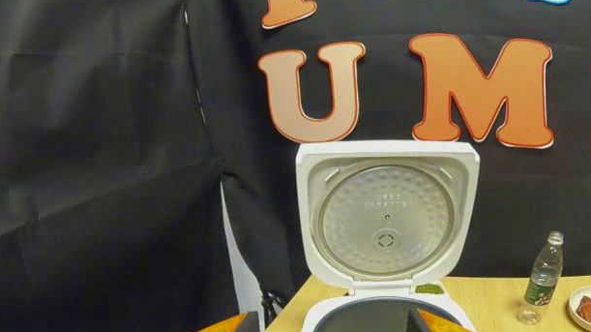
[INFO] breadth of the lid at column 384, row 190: 23.8 centimeters
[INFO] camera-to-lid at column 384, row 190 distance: 40.3 centimeters
